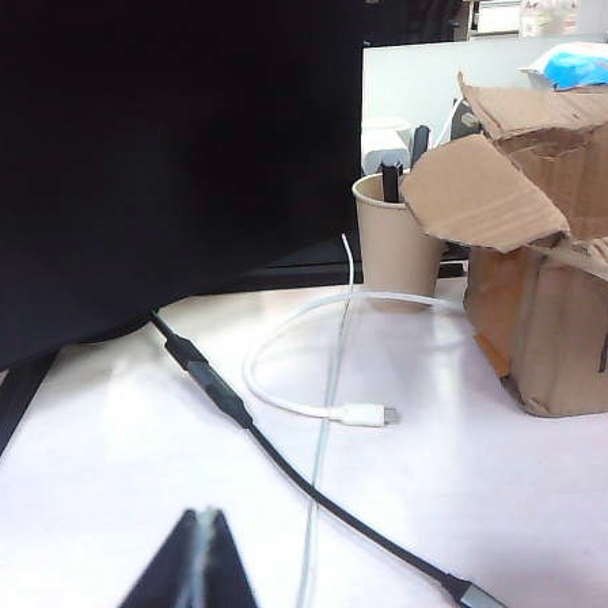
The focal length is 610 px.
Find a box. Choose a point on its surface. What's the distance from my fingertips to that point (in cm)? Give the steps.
Where the fingertips would meet: pixel (206, 530), depth ≈ 9.5 cm
Box: pixel (567, 197), depth ≈ 38.9 cm
Ahead = object depth - fingertip depth = 38.9 - 9.5 = 29.4 cm
Right of the fingertips ≈ 19.9 cm
Down from the fingertips ≈ -9.2 cm
Total distance = √(ahead² + right² + down²) = √(29.4² + 19.9² + (-9.2)²) = 36.7 cm
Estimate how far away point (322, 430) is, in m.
0.36
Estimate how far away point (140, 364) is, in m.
0.44
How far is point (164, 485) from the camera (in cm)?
33.3
